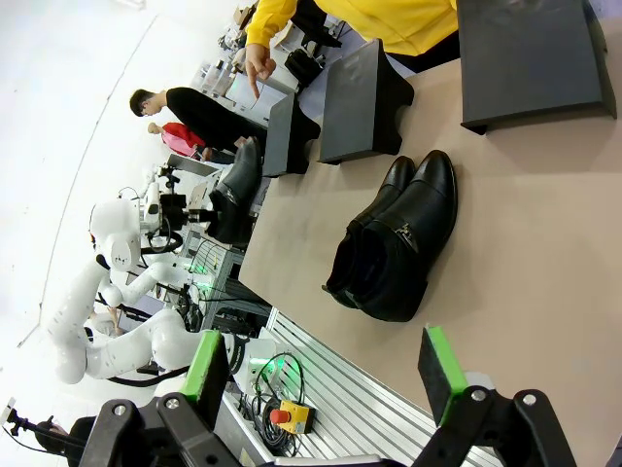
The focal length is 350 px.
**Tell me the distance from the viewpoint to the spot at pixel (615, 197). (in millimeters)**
274

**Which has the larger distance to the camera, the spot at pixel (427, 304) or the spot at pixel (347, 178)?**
spot at pixel (347, 178)

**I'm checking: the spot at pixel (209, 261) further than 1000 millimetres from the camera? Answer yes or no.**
Yes.

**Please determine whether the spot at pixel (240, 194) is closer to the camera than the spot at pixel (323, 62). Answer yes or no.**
Yes.

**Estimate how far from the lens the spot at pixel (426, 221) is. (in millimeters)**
470

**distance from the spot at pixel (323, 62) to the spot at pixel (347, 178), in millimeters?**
3739

